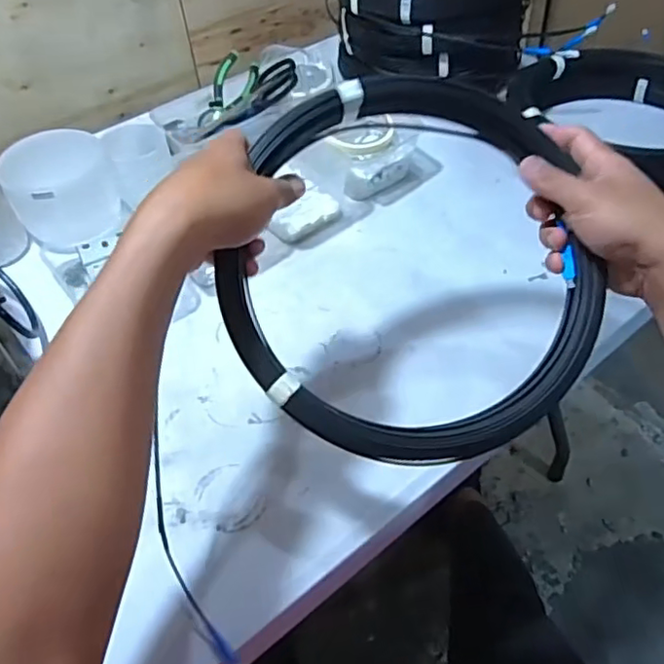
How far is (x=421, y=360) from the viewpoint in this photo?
0.595 m

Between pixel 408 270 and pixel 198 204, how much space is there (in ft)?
1.209

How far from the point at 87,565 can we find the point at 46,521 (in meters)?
0.031

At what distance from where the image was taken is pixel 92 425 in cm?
29.9

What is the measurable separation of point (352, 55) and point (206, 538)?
748 millimetres

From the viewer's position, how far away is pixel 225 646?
0.420m

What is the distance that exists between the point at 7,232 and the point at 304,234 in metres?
0.350

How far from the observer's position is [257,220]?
1.265 ft

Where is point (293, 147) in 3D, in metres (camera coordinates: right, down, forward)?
(-0.028, -0.134, 0.438)

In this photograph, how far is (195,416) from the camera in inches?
22.38

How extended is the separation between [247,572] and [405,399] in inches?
8.19

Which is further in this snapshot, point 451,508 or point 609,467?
point 609,467

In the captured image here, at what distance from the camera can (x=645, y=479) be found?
124.6cm

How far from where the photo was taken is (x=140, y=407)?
1.073 feet

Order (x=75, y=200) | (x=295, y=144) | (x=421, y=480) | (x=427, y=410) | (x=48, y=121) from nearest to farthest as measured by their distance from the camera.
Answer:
(x=295, y=144)
(x=421, y=480)
(x=427, y=410)
(x=75, y=200)
(x=48, y=121)

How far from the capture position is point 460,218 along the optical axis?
0.748 meters

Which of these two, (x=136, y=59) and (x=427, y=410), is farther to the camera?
(x=136, y=59)

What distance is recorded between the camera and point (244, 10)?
110.4cm

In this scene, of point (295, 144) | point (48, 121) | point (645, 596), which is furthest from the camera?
point (645, 596)

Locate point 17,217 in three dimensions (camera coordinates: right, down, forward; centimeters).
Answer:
(-37.5, -13.6, 71.9)

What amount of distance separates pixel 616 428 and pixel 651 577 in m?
0.351

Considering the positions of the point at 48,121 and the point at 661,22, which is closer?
the point at 48,121

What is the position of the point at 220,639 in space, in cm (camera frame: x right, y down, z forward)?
(-7.8, 21.5, 42.2)
